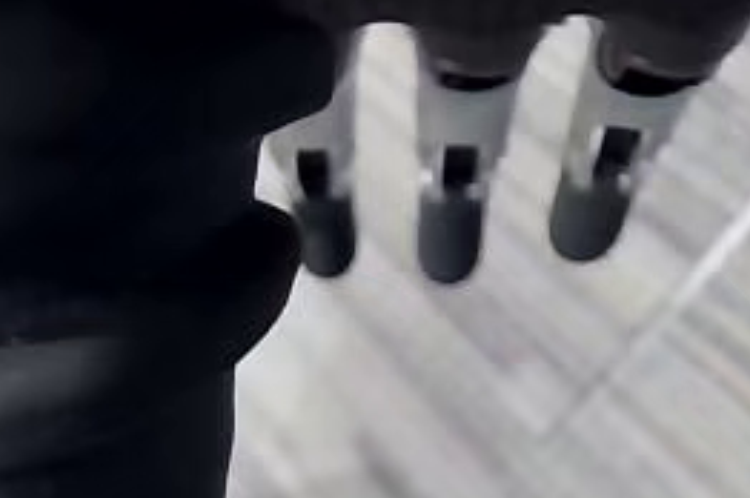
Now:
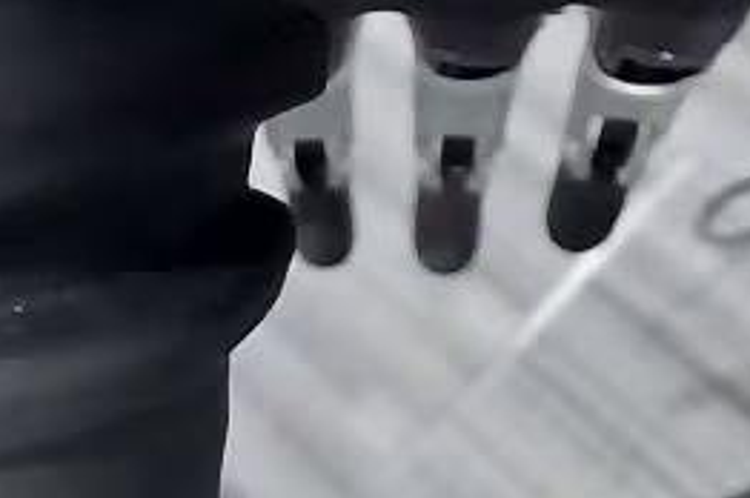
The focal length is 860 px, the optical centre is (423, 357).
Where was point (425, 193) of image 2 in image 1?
on the gripper
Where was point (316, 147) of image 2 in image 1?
on the gripper
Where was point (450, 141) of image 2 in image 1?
on the gripper
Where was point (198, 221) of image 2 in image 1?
on the gripper
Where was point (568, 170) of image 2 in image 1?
on the gripper
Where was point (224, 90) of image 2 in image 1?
on the gripper
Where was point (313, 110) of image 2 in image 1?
on the gripper
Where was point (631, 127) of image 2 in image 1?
on the gripper
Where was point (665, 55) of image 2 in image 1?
on the gripper
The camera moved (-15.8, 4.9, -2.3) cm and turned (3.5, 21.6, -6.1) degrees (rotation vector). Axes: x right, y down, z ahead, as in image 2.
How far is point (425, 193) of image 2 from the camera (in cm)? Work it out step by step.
Match in image 1: it moves with the camera, so can't triangulate
Depth by eye ≈ 17.3 cm
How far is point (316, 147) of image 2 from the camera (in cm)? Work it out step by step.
Match in image 1: it moves with the camera, so can't triangulate
Depth by eye ≈ 15.0 cm
